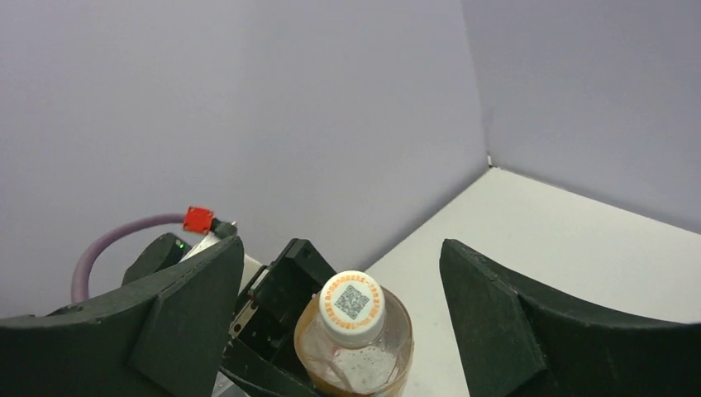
Question: distance from fingertips to the small white round cap located at 351,297?
(A) 31 mm (B) 59 mm
Answer: (A) 31 mm

